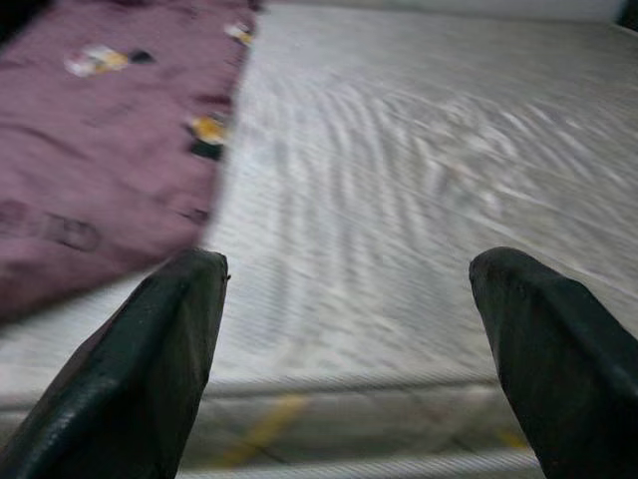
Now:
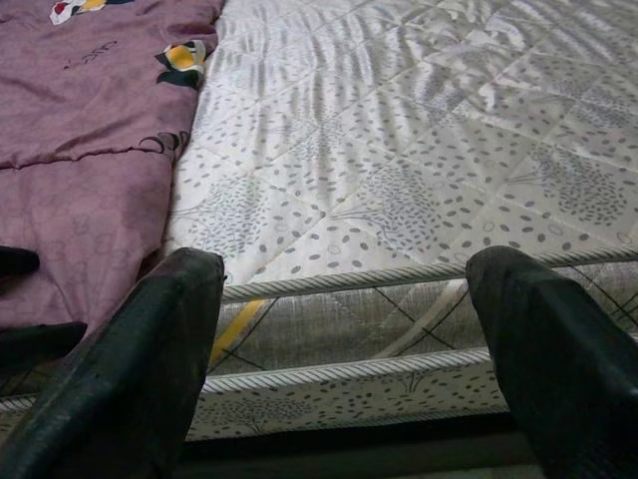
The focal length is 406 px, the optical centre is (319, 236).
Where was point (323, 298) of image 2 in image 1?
[358, 399]
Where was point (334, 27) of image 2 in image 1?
[348, 115]
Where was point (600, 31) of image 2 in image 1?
[576, 150]
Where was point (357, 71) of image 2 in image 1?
[372, 162]
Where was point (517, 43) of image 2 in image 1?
[510, 152]
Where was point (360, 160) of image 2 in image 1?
[384, 255]
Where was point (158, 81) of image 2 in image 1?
[183, 150]
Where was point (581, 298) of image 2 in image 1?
on the gripper
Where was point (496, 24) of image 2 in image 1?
[489, 131]
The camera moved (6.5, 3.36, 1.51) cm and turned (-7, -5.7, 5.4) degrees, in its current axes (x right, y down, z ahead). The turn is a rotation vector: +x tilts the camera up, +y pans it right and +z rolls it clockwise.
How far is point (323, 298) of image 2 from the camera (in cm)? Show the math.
In image 1: (358, 399)
Lens distortion: small
Without the rotation = (358, 399) rotated by (7, 5.7, -5.4) degrees = (410, 340)
Shift in x = 410 - 323 = 87 px
Pixels from centre = 410 - 319 = 91 px
Depth = (focal length × move right - pixels from centre × move ahead) / shift = (406 × 6.5 - 91 × 1.51) / 87 = (2639 - 137.41) / 87 = 2501.59 / 87 = 28.8 cm
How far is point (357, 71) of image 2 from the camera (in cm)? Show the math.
In image 1: (372, 162)
Lens distortion: small
Without the rotation = (372, 162) rotated by (7, 5.7, -5.4) degrees = (406, 101)
Shift in x = 406 - 357 = 49 px
Pixels from centre = 406 - 319 = 87 px
Depth = (focal length × move right - pixels from centre × move ahead) / shift = (406 × 6.5 - 87 × 1.51) / 49 = (2639 - 131.37) / 49 = 2507.63 / 49 = 51.2 cm
